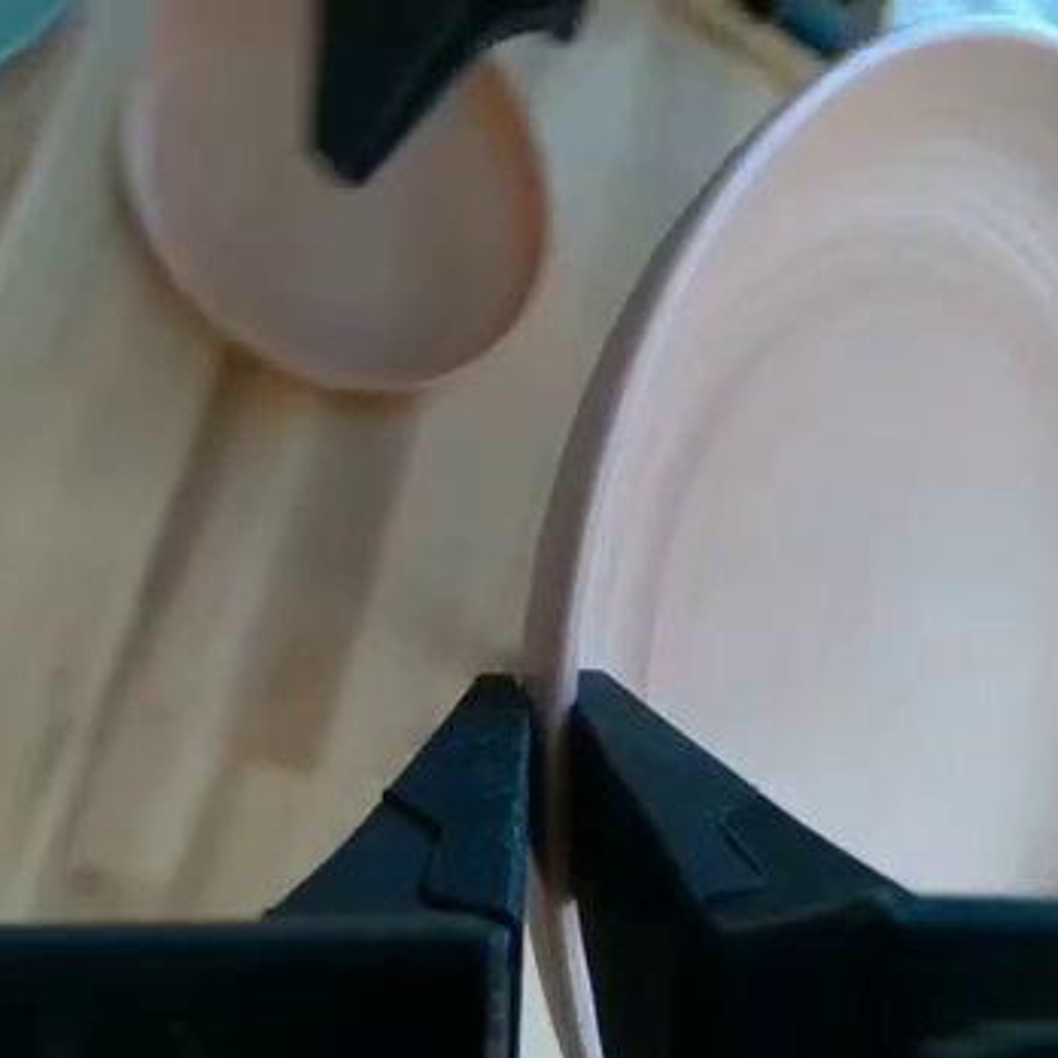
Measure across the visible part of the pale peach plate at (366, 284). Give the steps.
Physical size ≈ 18.2 cm
Edges: (127, 125), (536, 271)
Size in the image = √((536 − 127)² + (271 − 125)²) = 434 px
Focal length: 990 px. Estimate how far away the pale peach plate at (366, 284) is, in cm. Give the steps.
Distance from the camera = focal length × physical size / size in the image = 990 × 18.2 / 434 = 41.5 cm
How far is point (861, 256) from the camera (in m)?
0.148
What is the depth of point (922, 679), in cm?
16.6
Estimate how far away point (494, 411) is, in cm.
44.6
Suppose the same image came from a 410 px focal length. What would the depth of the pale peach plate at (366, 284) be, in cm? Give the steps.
Distance from the camera = focal length × physical size / size in the image = 410 × 18.2 / 434 = 17.2 cm
